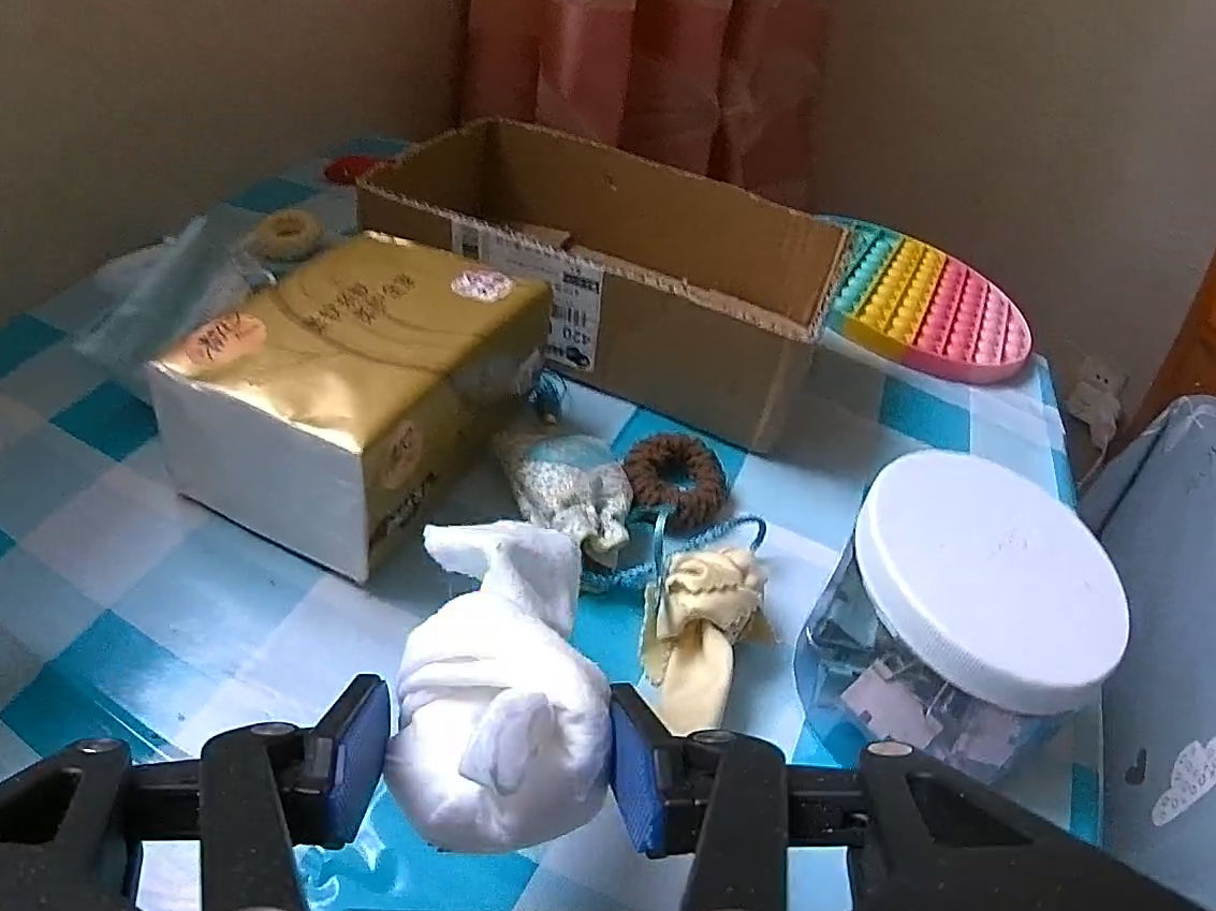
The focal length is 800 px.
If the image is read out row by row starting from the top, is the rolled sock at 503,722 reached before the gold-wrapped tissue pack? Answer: no
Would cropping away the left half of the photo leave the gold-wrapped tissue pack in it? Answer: no
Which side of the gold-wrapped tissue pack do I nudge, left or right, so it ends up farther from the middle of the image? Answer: right
